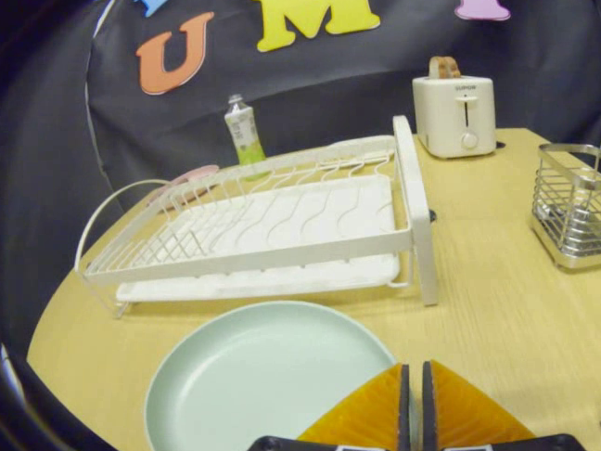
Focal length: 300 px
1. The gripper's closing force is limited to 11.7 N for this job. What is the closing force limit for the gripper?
The gripper's closing force limit is 11.7 N.
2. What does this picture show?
A gripper with orange fingers is over a pale green plate on a light wooden table, with a white dish rack, a bottle, a toaster and a metal wire basket nearby, and colourful letters on a dark backdrop.
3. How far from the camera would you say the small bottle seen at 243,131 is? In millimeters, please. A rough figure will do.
593 mm
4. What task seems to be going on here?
The gripper seems to be handling the pale green plate, perhaps to put it in or take it from the white dish rack.
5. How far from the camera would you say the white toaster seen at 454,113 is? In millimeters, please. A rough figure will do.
405 mm
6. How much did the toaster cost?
The photo doesn't show what the toaster cost, so I can't tell.
